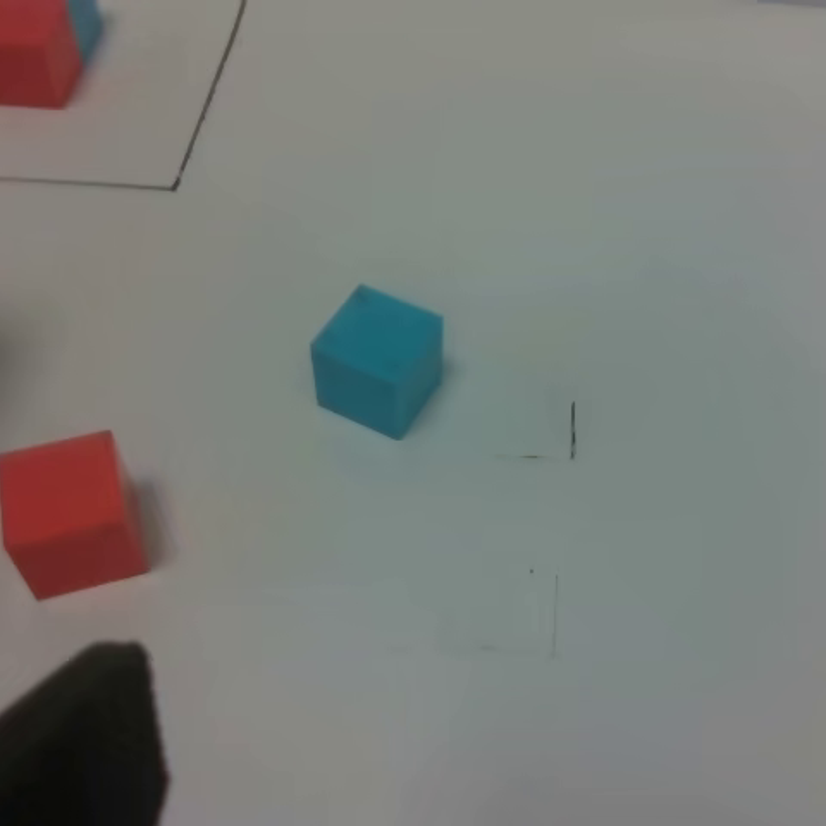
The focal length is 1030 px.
The fingertips would draw even with the light blue block at <376, 360> after a forward move of 29.5 centimeters.
The red block at <71, 510> is positioned to the gripper's left.
Ignoring sideways offset, the red block at <71, 510> is ahead of the fingertips along the gripper's pointing direction by 22.8 centimeters.
Measured sideways from the fingers, the position of the light blue block at <376, 360> is 4.5 centimeters to the left.
